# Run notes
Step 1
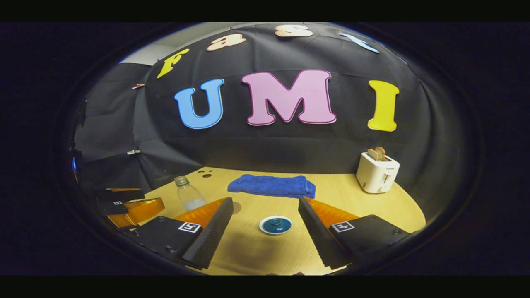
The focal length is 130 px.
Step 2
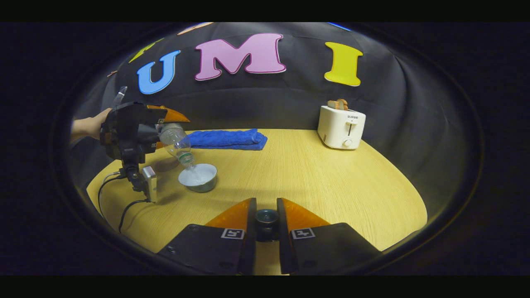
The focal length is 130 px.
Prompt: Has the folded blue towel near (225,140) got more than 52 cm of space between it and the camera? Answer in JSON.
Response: {"value": false}

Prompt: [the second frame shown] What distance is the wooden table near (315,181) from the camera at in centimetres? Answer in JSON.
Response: {"value_cm": 24.9}

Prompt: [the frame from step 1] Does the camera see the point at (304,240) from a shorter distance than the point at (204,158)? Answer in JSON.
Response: {"value": true}

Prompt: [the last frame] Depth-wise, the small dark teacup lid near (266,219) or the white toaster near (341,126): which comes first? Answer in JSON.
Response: {"value": "small dark teacup lid"}

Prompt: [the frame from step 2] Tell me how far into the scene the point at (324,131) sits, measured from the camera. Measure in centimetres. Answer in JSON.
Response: {"value_cm": 40.3}

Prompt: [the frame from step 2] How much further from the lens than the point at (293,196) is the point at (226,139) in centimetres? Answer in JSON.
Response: {"value_cm": 20.1}

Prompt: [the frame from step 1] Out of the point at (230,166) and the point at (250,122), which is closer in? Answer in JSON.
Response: {"value": "point at (250,122)"}

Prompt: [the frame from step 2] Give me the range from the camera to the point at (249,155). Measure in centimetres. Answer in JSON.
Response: {"value_cm": 35.8}

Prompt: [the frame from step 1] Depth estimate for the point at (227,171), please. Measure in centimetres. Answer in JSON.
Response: {"value_cm": 77.6}

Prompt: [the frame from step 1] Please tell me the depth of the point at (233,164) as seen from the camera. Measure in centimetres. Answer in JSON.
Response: {"value_cm": 72.8}

